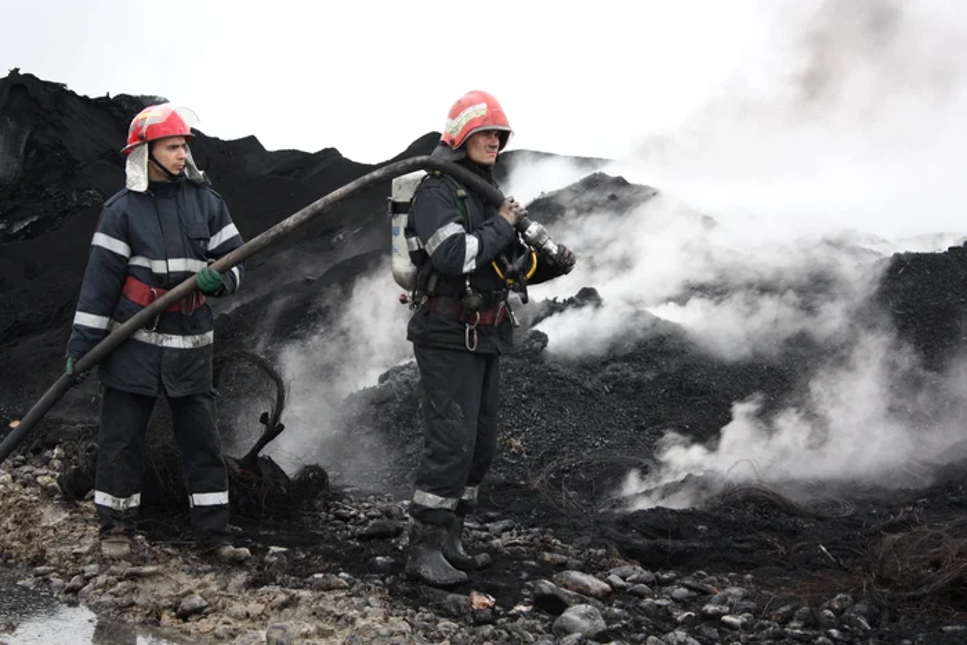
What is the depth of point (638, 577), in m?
4.947
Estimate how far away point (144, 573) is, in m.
4.844
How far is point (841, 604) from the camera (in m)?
4.477
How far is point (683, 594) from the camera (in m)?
4.738
